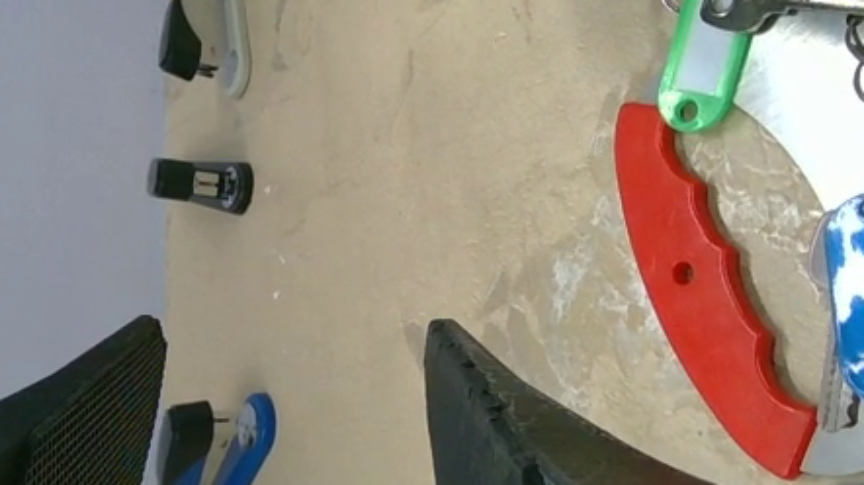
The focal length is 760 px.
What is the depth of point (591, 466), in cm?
7.8
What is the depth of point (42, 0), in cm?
72.2
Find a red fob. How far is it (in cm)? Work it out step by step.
Location: (698, 294)
Endpoints: (618, 116), (789, 478)
Apparent size = sqrt((789 - 618)**2 + (478 - 116)**2) = 400 px
Physical size ~ 11.6 cm
Distance = focal length * physical size / apparent size = 760 * 11.6 / 400 = 22.0 cm
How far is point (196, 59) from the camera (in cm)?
53.5
